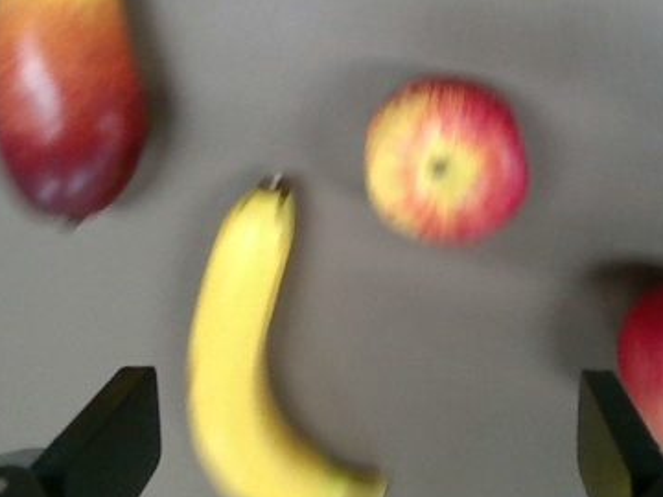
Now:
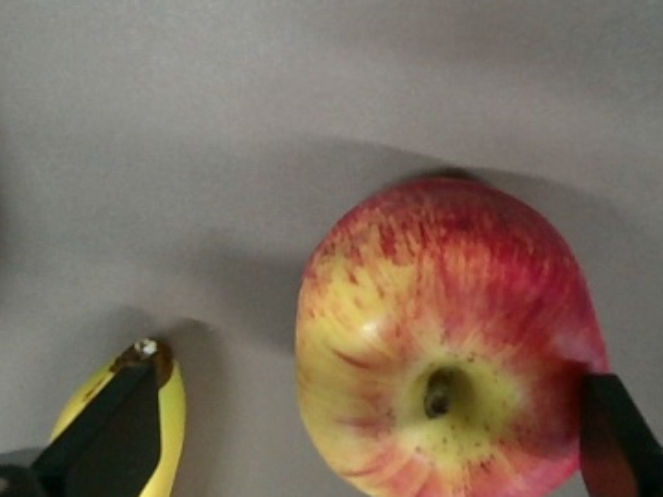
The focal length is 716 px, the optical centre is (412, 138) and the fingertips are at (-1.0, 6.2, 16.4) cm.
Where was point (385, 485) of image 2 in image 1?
[413, 209]
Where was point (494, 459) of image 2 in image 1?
[467, 199]
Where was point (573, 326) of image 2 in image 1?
[508, 141]
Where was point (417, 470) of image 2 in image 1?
[429, 202]
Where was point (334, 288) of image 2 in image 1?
[386, 117]
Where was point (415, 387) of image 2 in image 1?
[427, 165]
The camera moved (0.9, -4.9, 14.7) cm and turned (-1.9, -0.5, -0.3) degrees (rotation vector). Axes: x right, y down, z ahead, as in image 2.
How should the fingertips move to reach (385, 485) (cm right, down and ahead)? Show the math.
In image 1: (413, 209)
Lens distortion: small
Without the rotation = (413, 209) rotated by (1.9, 0.5, 0.3) degrees = (419, 185)
Disparity in y = 185 - 485 = -300 px
Pixels from centre = 185 - 138 = 47 px
Depth = (focal length * move down - pixels from centre * move ahead) / disparity = (716 * (-4.9) - 47 * 14.7) / (-300) = (-3508.4 - 690.9) / (-300) = -4199.3 / (-300) = 14.0 cm
Right of the camera = (x - centre x) * depth / focal length = (385 - 412) * 14.0 / 716 = -0.5 cm
Down from the camera = (y - centre y) * depth / focal length = (485 - 138) * 14.0 / 716 = 6.8 cm
From the fingertips = (right, down, depth) - fingertips = (-0.5, 6.8, 14.0) - (-1.0, 6.2, 16.4) = (0.5, 0.6, -2.4) cm
Between the fingers? yes
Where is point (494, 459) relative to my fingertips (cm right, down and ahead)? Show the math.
In image 1: (467, 199)
Lens distortion: small
Without the rotation = (467, 199) rotated by (1.9, 0.5, 0.3) degrees = (473, 175)
Disparity in y = 175 - 459 = -284 px
Pixels from centre = 175 - 138 = 37 px
Depth = (focal length * move down - pixels from centre * move ahead) / disparity = (716 * (-4.9) - 37 * 14.7) / (-284) = (-3508.4 - 543.9) / (-284) = -4052.3 / (-284) = 14.3 cm
Right of the camera = (x - centre x) * depth / focal length = (494 - 412) * 14.3 / 716 = 1.6 cm
Down from the camera = (y - centre y) * depth / focal length = (459 - 138) * 14.3 / 716 = 6.4 cm
From the fingertips = (right, down, depth) - fingertips = (1.6, 6.4, 14.3) - (-1.0, 6.2, 16.4) = (2.6, 0.2, -2.1) cm
Between the fingers? maybe
